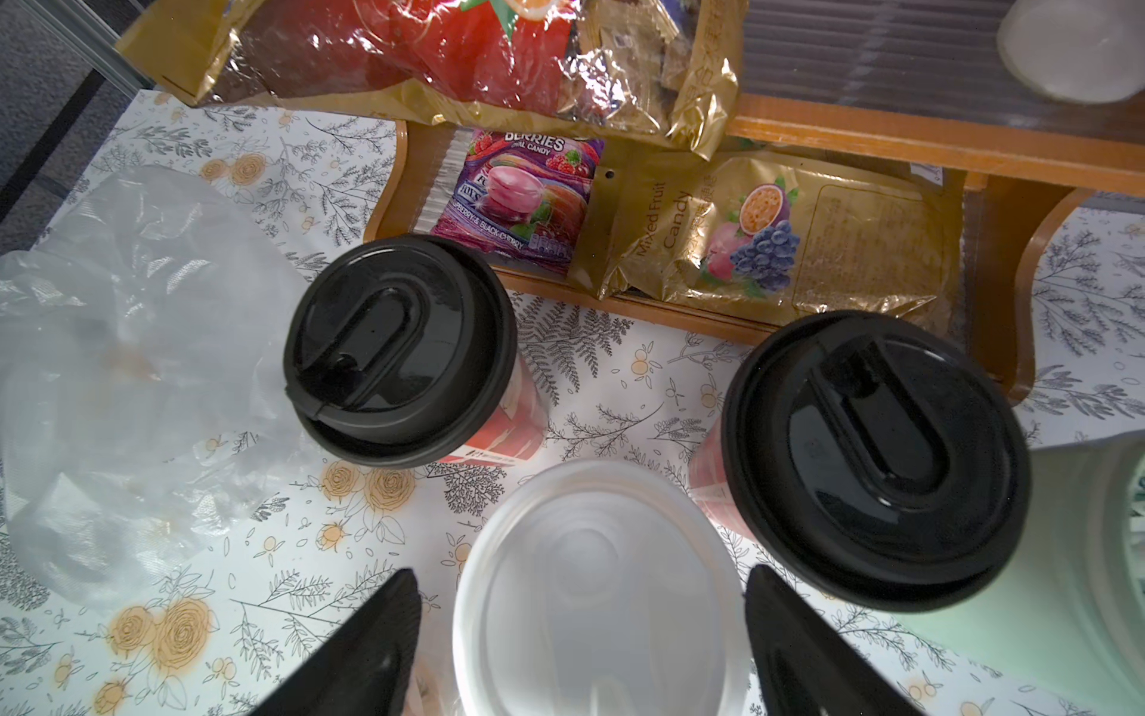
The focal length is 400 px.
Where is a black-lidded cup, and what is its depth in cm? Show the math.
Position in the image: (860, 460)
Opposite edges: (801, 576), (951, 345)
Size in pixels = √((951 − 801)² + (576 − 345)²) = 275 px
True size ≈ 8.0 cm
Depth = focal length × true size / size in pixels = 400 × 8.0 / 275 = 11.6 cm
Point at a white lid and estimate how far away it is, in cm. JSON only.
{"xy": [598, 615], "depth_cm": 11.1}
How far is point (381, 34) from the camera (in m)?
0.164
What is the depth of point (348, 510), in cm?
30.6
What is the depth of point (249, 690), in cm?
27.4
